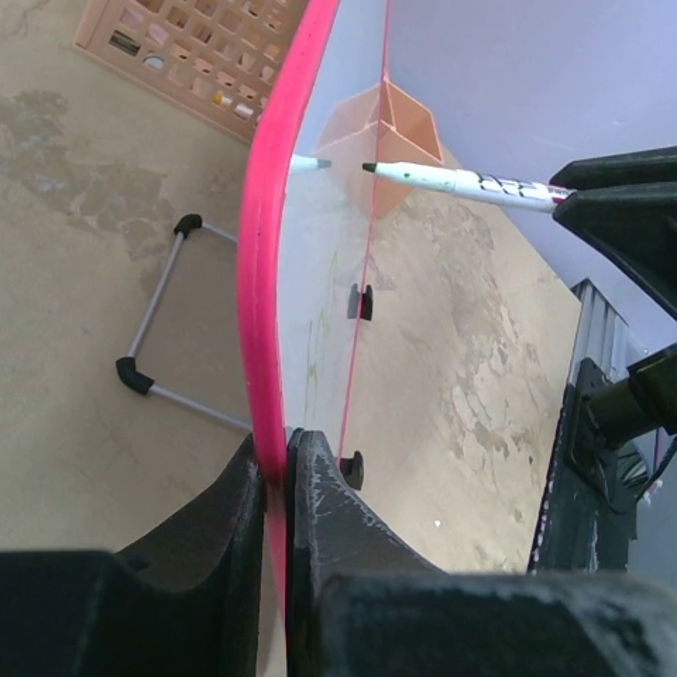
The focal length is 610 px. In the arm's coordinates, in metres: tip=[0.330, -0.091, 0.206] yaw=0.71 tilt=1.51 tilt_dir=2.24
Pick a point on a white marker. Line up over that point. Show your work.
White marker: pixel (468, 184)
Going straight down, the gripper lands at: (58, 615)
Error right in the image ≈ 0.053 m
Error up in the image ≈ 0.111 m
Image right, in the arm's axes = (cos(yaw), sin(yaw)) = (cos(0.71), sin(0.71)) = (0.758, 0.652)
Image up, in the arm's axes = (-sin(yaw), cos(yaw)) = (-0.652, 0.758)
Move = error right × image right + error up × image up = 0.053 × (0.758, 0.652) + 0.111 × (-0.652, 0.758) = (-0.032, 0.119) m
New position = tip + move = (0.330, -0.091) + (-0.032, 0.119) = (0.298, 0.028) m
Length of the move = √((-0.032)² + 0.119²) = 0.123 m
Lined up to begin with (within 0.02 m)? 0.123 ≥ 0.02, so no
